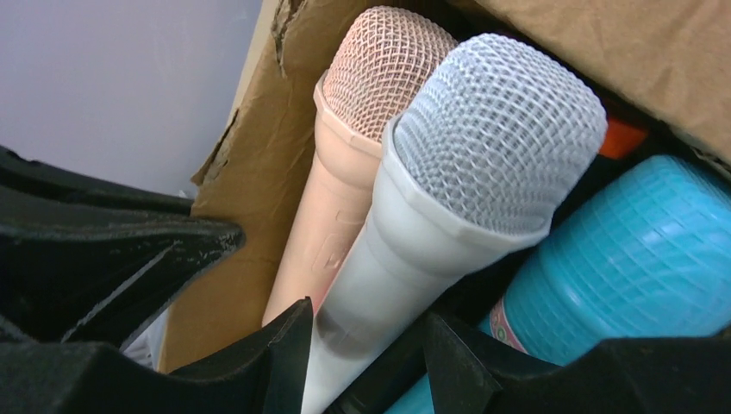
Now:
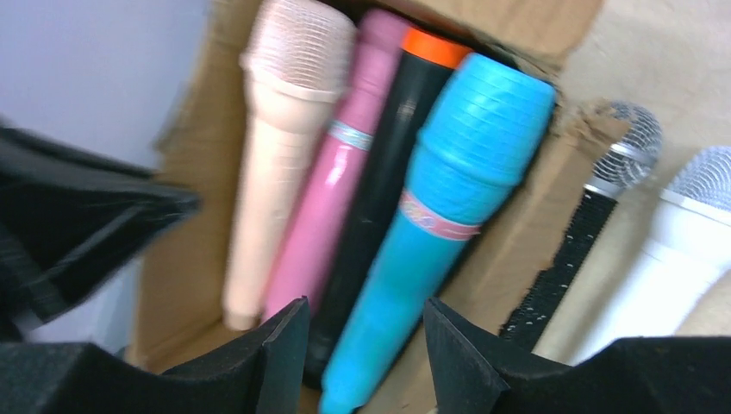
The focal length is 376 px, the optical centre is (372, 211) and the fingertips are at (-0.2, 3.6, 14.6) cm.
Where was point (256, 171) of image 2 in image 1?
[311, 218]
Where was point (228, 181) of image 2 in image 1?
[276, 211]
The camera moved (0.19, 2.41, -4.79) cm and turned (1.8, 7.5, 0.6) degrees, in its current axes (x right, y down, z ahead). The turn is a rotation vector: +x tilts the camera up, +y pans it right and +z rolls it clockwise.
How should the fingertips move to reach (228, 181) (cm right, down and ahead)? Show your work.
Same point in image 1: (276, 211)
Lens distortion: small
With the camera's turn undone = (276, 211) rotated by (-1.8, -7.5, -0.6) degrees = (221, 224)
Shift in y = 224 - 181 = 43 px
Pixels from centre = 224 - 211 = 13 px
Depth = (focal length * move down - pixels from centre * move ahead) / shift = (376 * 2.41 - 13 * (-4.79)) / 43 = (906.16 - (-62.27)) / 43 = 968.43 / 43 = 22.5 cm
Right of the camera = (x - centre x) * depth / focal length = (228 - 372) * 22.5 / 376 = -8.6 cm
Down from the camera = (y - centre y) * depth / focal length = (181 - 211) * 22.5 / 376 = -1.8 cm
From the fingertips = (right, down, depth) - fingertips = (-8.6, -1.8, 22.5) - (-0.2, 3.6, 14.6) = (-8.4, -5.4, 7.9) cm
Would the fingertips close on that exact spot? no
